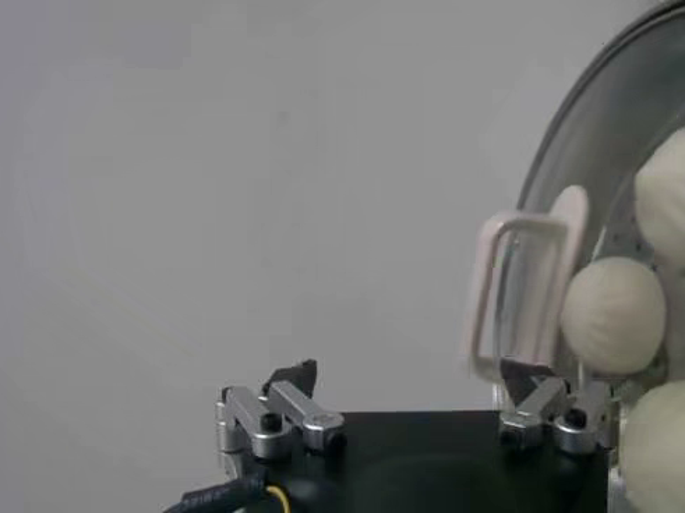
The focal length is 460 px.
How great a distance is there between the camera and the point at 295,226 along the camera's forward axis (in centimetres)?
59.4

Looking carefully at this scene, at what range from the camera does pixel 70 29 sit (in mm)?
581

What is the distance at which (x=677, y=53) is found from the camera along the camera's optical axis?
0.792 feet

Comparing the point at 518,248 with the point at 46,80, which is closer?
the point at 518,248

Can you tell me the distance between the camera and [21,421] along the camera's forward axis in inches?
24.58

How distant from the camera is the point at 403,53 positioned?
57.2 cm

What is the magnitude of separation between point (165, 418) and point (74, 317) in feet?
0.570

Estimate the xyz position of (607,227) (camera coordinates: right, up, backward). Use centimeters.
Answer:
(20.9, 2.3, -34.5)

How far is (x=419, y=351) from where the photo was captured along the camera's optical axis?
1.981 ft

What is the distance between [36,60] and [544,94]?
625 millimetres

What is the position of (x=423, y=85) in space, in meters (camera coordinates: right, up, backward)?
(0.103, 0.214, -0.574)

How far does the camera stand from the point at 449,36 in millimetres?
568

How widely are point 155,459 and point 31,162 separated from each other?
408mm

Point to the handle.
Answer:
(537, 292)

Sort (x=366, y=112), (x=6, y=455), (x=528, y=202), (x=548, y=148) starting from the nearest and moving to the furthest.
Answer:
(x=548, y=148), (x=528, y=202), (x=366, y=112), (x=6, y=455)

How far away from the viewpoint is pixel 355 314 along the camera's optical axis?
0.602 metres

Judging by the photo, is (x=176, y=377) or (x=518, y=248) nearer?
(x=518, y=248)

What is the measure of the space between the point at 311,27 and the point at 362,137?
14.6cm
